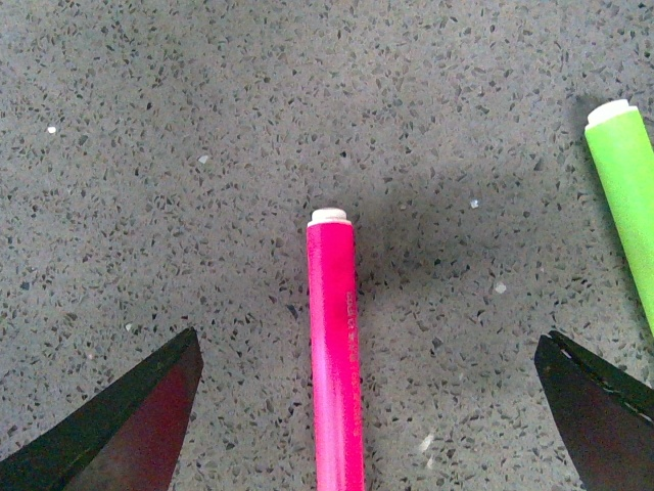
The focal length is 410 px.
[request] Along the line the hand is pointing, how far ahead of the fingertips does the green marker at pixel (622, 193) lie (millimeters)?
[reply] 39 mm.
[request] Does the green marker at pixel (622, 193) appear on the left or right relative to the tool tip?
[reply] Right.
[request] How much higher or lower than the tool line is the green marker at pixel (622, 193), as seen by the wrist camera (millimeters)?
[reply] 23 mm up.
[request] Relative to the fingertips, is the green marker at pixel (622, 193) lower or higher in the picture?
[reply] Higher.
